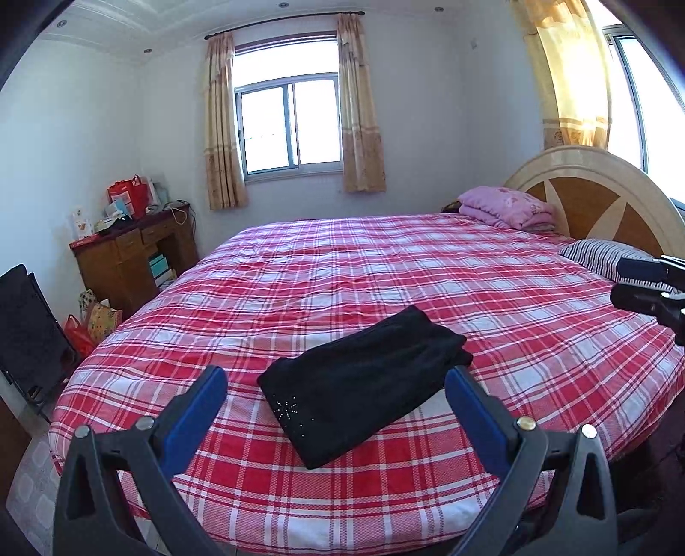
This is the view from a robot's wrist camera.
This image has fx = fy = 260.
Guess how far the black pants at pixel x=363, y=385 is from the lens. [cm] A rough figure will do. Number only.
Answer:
33
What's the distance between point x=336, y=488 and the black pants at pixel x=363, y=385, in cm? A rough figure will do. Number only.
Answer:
14
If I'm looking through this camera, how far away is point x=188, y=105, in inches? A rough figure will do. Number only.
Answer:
72
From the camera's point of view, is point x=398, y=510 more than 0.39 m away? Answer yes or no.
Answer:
no
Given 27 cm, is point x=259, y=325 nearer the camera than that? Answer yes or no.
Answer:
no
